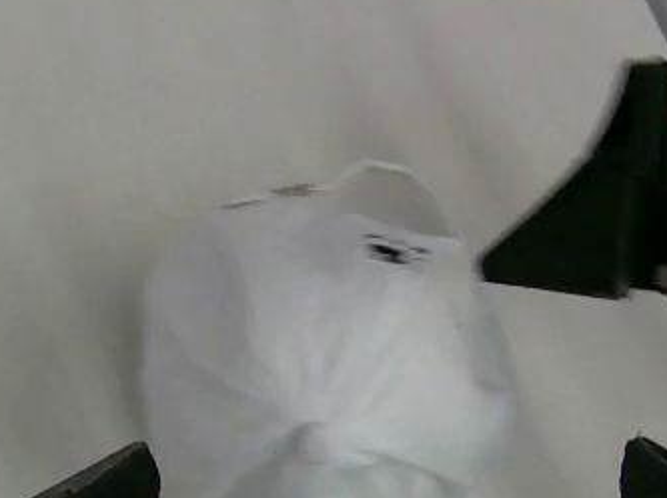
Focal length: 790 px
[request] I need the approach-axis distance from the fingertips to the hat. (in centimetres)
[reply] 10.4 cm
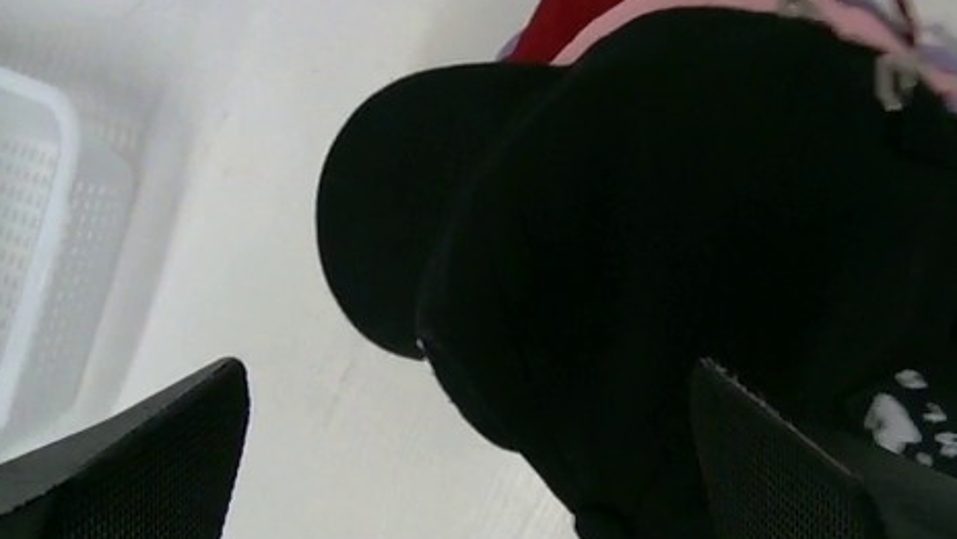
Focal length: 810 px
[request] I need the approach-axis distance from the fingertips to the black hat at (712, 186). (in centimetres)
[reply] 7.0 cm
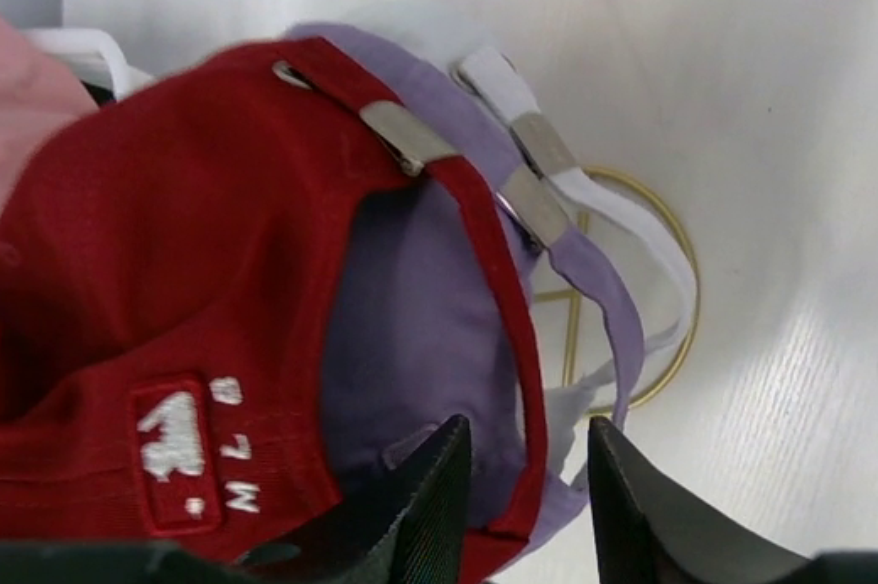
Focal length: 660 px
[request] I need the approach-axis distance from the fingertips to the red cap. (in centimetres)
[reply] 3.4 cm
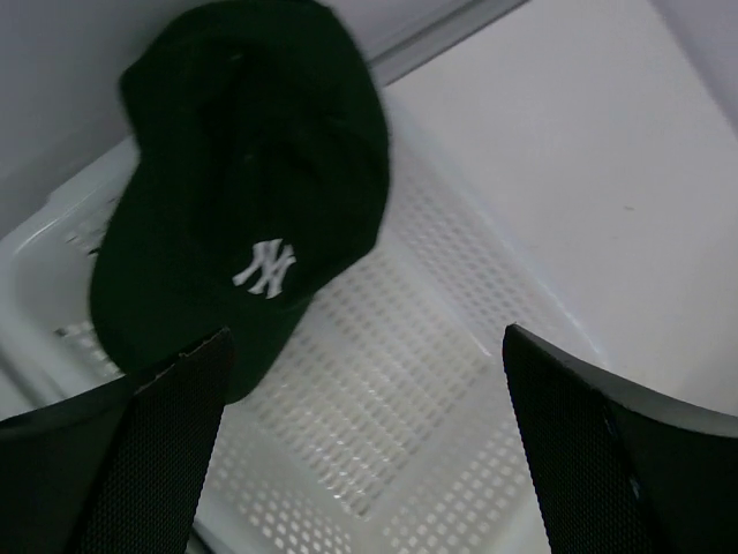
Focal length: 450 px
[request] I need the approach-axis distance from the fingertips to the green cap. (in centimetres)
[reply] 12.2 cm
